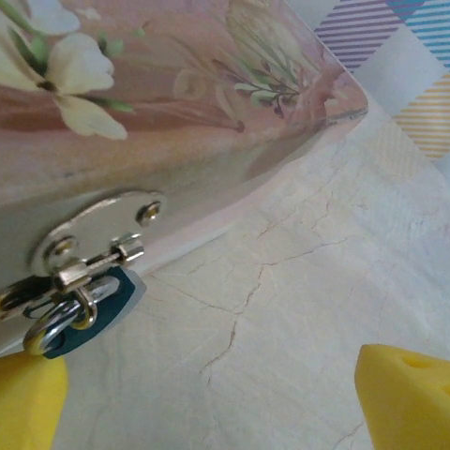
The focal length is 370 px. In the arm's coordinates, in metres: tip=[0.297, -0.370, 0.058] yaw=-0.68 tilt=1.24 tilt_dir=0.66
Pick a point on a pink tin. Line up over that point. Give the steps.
Pink tin: at (147, 112)
Spot straight below the gripper: (144, 403)
Gap right in the picture ≈ -0.041 m
Gap up in the picture ≈ 0.025 m
Picture right, in the arm's axes = (cos(yaw), sin(yaw)) = (cos(-0.68), sin(-0.68)) = (0.778, -0.629)
Picture up, in the arm's axes = (-sin(yaw), cos(yaw)) = (0.629, 0.778)
Move = gap right × picture right + gap up × picture up = -0.041 × (0.778, -0.629) + 0.025 × (0.629, 0.778) = (-0.016, 0.045) m
Target = tip + move = (0.297, -0.370) + (-0.016, 0.045) = (0.281, -0.325) m
Distance to move = √((-0.016)² + 0.045²) = 0.048 m
Lined up before the move (within 0.02 m)? 0.048 ≥ 0.02, so no
